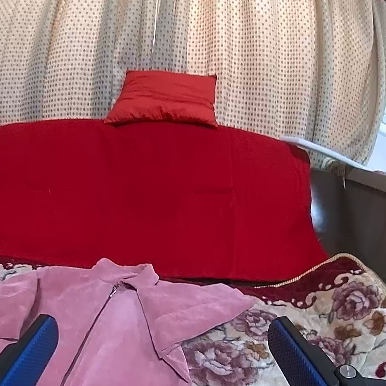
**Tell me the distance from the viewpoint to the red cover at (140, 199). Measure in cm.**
77.4 centimeters.

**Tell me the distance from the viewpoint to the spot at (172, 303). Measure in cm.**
46.1 centimeters.

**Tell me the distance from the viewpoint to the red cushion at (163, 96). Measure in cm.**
93.9 centimeters.

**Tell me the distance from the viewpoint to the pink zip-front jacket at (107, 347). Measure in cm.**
33.7 centimeters.

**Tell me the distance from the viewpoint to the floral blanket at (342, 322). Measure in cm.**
48.0 centimeters.

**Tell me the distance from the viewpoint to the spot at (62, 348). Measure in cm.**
31.9 centimeters.

